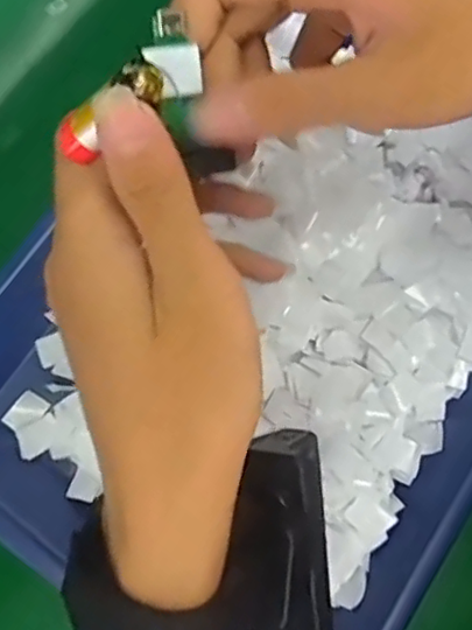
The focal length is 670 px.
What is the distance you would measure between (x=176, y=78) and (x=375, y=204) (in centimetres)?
18.0

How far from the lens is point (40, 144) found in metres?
0.40

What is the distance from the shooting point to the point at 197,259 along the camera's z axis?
19.2 cm

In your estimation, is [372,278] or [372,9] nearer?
[372,9]

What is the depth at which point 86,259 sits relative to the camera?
0.20 meters

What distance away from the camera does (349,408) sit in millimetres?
348

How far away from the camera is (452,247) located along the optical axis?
1.149 ft

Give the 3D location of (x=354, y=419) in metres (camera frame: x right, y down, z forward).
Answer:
(0.060, 0.048, 0.348)

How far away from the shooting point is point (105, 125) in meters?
0.18

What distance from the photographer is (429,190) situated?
351mm

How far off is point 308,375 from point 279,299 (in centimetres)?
4.1

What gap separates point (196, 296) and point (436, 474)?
0.21 meters

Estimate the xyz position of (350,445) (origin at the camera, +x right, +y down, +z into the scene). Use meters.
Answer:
(0.057, 0.060, 0.346)

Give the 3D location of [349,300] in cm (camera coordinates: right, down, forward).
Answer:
(6.1, -1.0, 36.2)

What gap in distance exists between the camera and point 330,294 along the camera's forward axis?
0.36 metres

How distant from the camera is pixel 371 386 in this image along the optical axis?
352mm

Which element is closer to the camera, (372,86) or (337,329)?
(372,86)

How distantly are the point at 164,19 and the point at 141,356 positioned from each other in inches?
3.93

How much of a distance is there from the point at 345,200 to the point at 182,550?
20.7 cm

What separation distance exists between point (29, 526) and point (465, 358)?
8.91 inches
